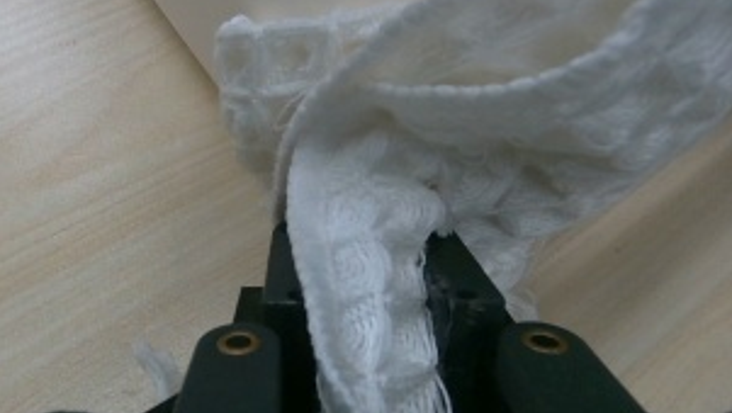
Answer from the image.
**Question:** Judge whether the white cloth at 373,249 lies more than 20 centimeters away from the camera.
**Answer:** no

**Question:** The white cloth at 373,249 and the spot at 460,336: distance in centimeters? Round it. Tell me briefly.
**Answer:** About 2 centimeters apart.

**Question:** Does the spot at 305,188 appear deeper in the image than the spot at 728,273?
**Answer:** no

**Question:** The spot at 331,317 vs the spot at 713,324, which is nearer the lens? Tell me briefly.
**Answer:** Pretty sure it's the spot at 331,317.

